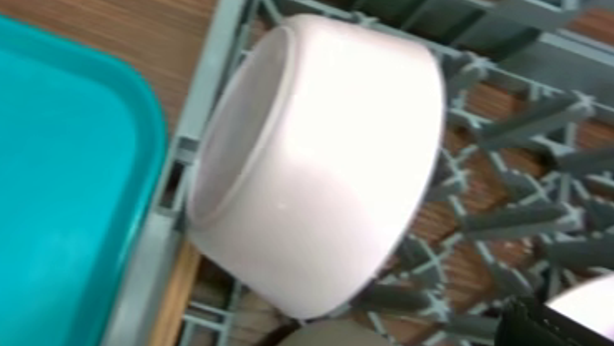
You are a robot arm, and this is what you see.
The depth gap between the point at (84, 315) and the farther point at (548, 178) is 6.9 cm.
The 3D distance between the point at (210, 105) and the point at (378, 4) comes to 14.8 cm.
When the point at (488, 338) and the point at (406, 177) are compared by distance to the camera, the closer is the point at (406, 177).
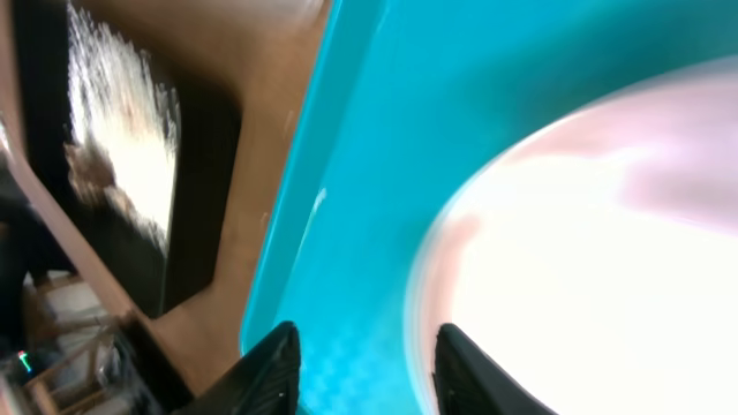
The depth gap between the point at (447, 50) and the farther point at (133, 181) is 17.8 cm.
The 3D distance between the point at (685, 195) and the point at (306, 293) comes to 18.0 cm.
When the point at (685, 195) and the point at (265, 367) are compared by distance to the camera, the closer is the point at (265, 367).
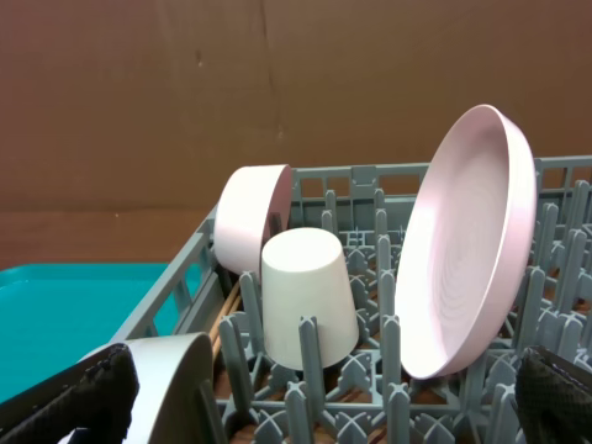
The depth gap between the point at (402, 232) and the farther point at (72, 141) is 20.1 cm.
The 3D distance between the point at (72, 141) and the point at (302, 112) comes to 39.2 cm.
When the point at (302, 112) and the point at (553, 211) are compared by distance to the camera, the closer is the point at (553, 211).
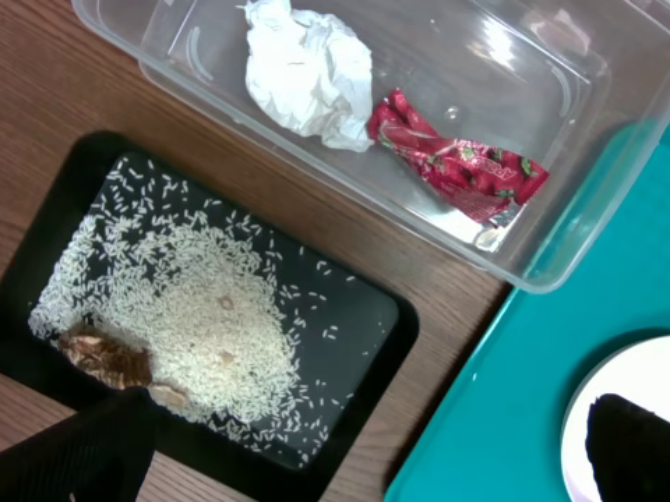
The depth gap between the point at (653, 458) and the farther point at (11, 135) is 28.6 cm.
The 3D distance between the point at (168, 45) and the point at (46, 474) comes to 33.8 cm.
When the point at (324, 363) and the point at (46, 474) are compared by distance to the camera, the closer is the point at (46, 474).
